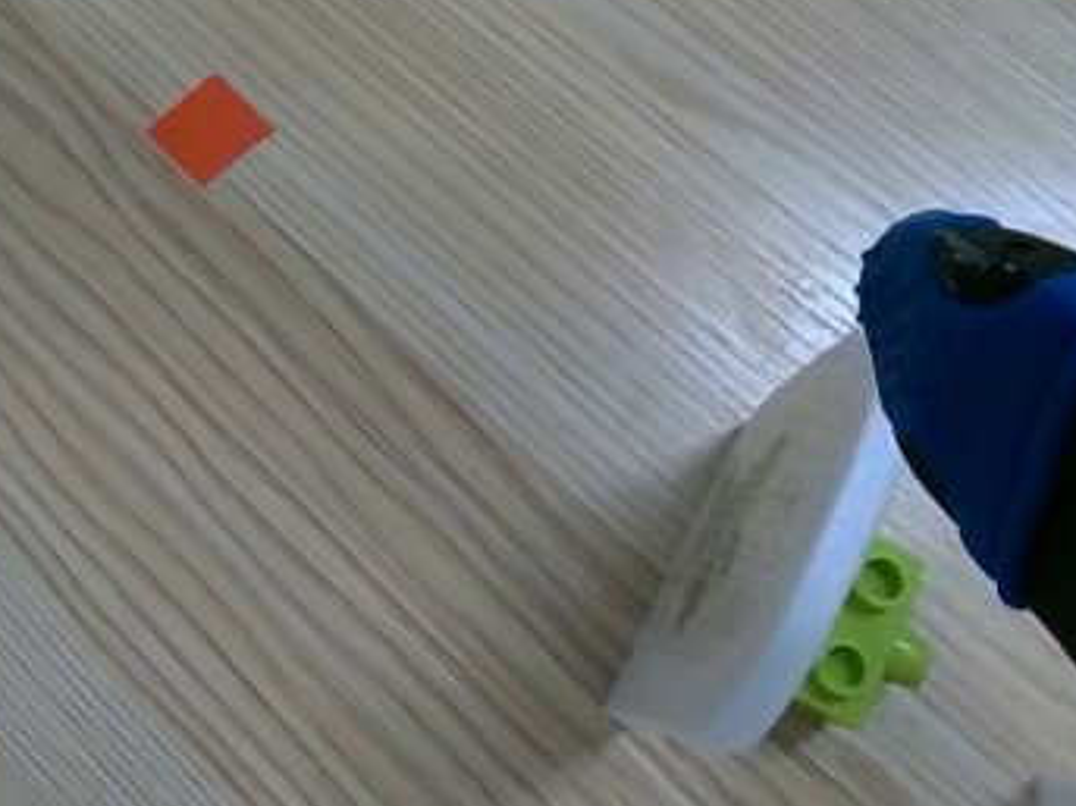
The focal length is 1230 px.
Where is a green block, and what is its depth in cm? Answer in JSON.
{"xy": [873, 650], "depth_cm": 21.3}
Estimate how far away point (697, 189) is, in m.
0.261
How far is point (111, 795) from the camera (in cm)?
22.1
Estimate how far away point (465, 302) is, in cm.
25.2
